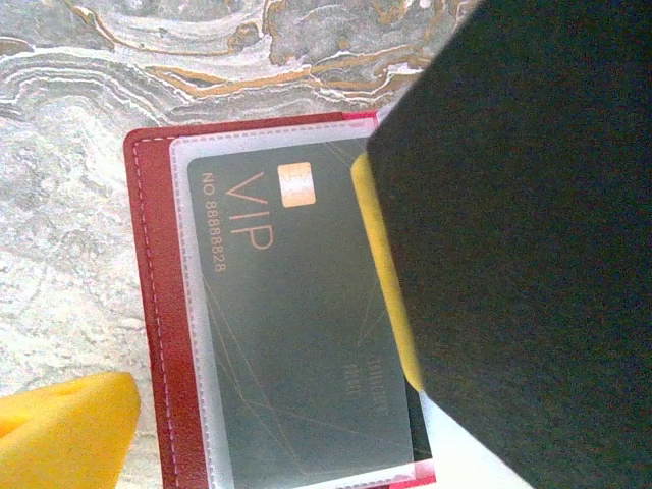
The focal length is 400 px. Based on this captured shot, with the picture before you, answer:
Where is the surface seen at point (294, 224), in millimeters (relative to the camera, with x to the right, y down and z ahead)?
(-9, -5, 103)

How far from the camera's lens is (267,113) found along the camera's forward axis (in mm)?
112

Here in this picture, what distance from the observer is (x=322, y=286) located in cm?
10.3

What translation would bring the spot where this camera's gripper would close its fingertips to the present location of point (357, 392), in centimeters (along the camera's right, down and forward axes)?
(0.5, 0.3, 1.0)

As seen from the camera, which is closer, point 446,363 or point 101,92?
point 446,363

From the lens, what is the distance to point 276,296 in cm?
10.2

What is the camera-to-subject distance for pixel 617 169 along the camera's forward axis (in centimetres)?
2.7

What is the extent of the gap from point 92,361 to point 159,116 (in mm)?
69

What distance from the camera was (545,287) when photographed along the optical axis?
0.034m

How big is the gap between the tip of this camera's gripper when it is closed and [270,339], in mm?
22

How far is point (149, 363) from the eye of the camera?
0.354 ft

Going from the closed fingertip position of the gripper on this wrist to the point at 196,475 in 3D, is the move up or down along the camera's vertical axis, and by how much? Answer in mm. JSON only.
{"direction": "down", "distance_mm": 24}

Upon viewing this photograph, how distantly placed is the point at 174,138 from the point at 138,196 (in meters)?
0.018

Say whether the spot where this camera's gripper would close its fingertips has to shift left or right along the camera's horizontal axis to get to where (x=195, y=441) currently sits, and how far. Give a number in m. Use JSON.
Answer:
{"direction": "left", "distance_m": 0.036}

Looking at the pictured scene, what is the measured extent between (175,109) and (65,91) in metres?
0.030

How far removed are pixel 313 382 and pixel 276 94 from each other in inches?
3.11

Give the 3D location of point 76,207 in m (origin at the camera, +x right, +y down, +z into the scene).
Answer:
(-0.069, -0.010, 0.107)

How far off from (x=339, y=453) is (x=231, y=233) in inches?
2.48

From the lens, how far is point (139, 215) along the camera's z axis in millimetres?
102

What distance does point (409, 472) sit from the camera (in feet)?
0.343

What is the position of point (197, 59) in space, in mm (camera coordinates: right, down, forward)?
(-37, -52, 111)

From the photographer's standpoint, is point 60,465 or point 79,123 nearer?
point 60,465

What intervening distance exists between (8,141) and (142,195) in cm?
4.1

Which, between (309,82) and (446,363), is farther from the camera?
(309,82)

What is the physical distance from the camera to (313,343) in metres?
0.102
